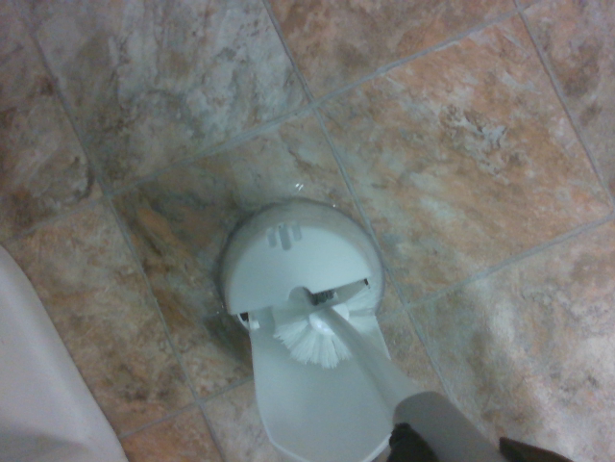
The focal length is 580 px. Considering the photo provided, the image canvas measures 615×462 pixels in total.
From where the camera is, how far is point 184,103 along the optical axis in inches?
20.06

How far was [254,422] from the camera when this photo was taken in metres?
0.505

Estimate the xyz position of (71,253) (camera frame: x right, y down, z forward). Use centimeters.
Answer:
(-20.5, 2.5, 50.8)

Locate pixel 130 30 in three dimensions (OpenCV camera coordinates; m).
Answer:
(-0.155, -0.168, 0.510)

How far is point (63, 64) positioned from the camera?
510 mm

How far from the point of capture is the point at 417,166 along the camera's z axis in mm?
503

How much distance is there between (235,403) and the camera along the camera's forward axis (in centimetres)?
50.5

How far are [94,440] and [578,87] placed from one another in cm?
50.7

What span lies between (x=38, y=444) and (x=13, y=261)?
155 millimetres

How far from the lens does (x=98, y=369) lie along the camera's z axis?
0.509 meters

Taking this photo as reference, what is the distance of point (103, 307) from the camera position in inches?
20.00

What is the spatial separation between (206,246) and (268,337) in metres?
0.137

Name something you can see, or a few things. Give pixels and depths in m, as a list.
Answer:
- small white brush holder (293,261): 0.331 m
- white toilet brush (309,338): 0.390 m

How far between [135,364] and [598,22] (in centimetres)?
49.6

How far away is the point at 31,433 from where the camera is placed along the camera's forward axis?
48.8 cm
